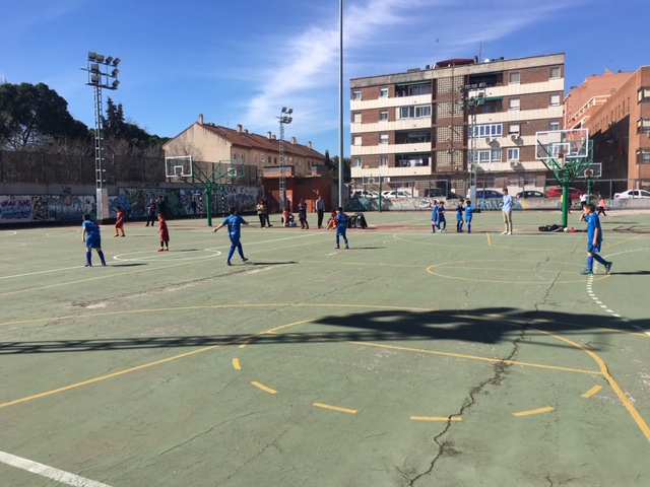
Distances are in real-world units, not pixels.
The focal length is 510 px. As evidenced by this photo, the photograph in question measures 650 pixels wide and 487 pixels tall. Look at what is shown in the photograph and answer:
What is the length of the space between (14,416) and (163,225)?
1392 cm

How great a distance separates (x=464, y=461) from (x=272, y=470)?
137 centimetres

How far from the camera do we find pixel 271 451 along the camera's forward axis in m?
3.83

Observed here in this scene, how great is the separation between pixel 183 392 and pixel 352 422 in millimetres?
1807

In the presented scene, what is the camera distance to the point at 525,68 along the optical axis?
5928cm

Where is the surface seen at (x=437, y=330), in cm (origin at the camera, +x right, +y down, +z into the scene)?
(158, 122, 720)

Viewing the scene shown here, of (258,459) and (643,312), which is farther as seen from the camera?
(643,312)

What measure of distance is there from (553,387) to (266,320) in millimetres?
4307

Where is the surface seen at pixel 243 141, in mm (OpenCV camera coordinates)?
(-11884, -14837, 74312)

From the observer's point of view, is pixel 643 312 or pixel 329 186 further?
pixel 329 186

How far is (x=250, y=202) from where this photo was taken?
55.6m

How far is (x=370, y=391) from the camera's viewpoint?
500 centimetres

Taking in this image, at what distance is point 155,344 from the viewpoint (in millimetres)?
6719

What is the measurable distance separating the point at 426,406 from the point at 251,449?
1.65 meters

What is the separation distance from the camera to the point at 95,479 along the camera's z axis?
3.50m

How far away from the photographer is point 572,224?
28922 mm

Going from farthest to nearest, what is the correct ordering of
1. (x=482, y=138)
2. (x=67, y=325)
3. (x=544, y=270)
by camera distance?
(x=482, y=138) > (x=544, y=270) > (x=67, y=325)

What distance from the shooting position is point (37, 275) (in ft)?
43.6

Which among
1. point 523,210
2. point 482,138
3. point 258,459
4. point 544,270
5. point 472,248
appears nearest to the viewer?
point 258,459

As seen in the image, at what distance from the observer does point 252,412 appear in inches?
179

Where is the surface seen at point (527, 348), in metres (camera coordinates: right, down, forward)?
(2.50, 1.30, 6.31)

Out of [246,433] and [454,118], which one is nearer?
[246,433]

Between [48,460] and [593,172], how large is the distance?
41.3 meters
